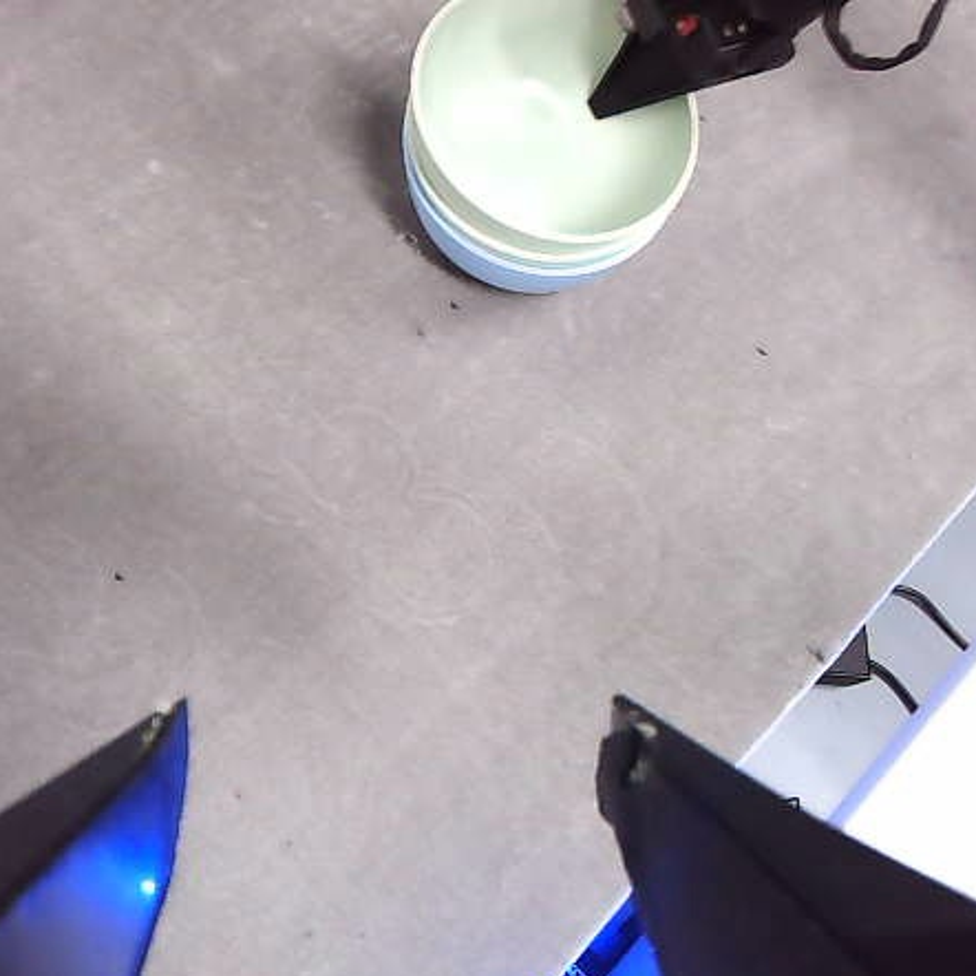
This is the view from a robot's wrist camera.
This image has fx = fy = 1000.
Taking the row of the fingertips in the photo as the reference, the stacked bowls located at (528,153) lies above it.
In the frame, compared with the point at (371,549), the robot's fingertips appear lower.
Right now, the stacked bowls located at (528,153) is 44.4 centimeters from the gripper tips.
